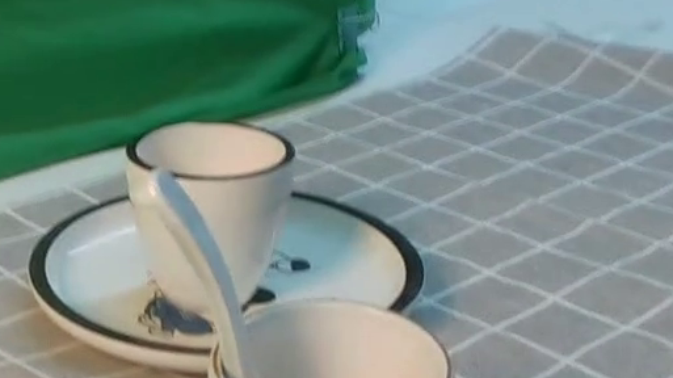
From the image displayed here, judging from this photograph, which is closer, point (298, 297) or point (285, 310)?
point (285, 310)

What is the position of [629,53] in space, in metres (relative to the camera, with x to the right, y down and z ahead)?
(0.216, -0.099, 0.939)

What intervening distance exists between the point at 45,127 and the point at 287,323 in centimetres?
40.0

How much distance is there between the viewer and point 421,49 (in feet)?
3.313

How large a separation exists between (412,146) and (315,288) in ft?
0.748

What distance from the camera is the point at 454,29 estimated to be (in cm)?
107.5

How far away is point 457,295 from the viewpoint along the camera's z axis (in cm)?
60.3

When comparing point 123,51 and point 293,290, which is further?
point 123,51

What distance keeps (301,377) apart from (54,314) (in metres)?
0.173

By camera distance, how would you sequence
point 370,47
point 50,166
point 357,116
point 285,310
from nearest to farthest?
point 285,310, point 50,166, point 357,116, point 370,47

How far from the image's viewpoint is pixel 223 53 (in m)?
0.835

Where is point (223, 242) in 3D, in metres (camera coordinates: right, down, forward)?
(-0.050, 0.023, 0.528)

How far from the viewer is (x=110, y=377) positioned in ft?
1.651

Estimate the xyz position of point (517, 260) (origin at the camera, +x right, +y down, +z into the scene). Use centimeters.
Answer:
(9.5, 3.9, 64.5)

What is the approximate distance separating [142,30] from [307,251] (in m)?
0.234

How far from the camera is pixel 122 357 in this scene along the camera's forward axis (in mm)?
501

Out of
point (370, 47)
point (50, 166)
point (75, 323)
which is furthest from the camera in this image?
point (370, 47)

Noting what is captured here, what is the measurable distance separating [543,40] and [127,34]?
356 mm

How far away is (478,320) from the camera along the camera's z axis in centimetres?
58.0

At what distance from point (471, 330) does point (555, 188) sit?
7.64 inches

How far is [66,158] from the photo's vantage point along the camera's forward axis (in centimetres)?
74.8

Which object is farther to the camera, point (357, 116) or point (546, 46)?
point (546, 46)

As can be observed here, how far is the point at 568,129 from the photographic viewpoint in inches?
32.94
